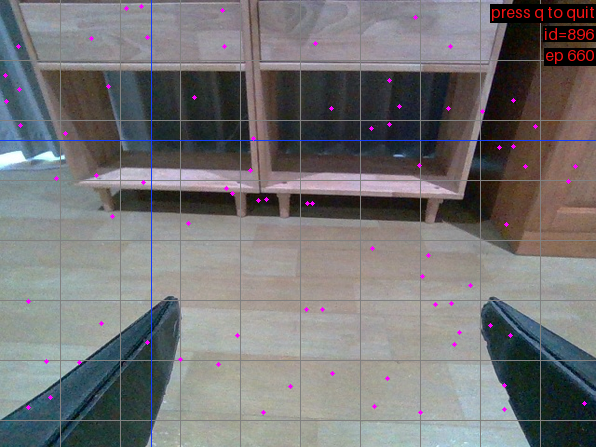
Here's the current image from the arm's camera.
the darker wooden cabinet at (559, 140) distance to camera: 835 mm
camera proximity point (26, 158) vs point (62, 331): point (62, 331)
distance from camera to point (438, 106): 1186 mm
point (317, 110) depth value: 1227 mm
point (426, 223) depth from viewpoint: 1142 mm
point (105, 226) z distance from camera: 1120 mm
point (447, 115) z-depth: 1116 mm
